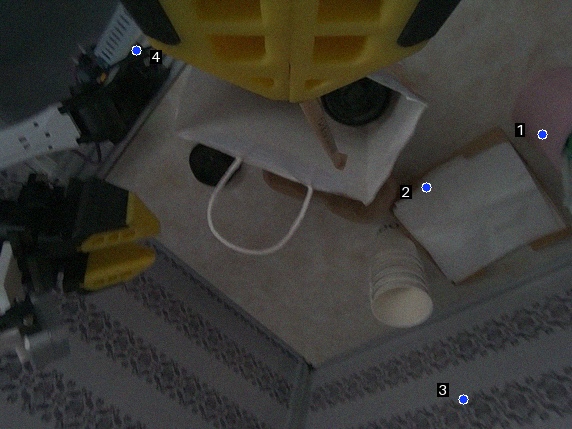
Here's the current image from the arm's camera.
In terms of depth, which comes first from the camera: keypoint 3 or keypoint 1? keypoint 1
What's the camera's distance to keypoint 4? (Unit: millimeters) 578
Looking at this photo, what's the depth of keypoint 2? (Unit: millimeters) 562
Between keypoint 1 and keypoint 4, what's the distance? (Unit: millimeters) 614
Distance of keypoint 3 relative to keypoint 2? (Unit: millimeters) 402
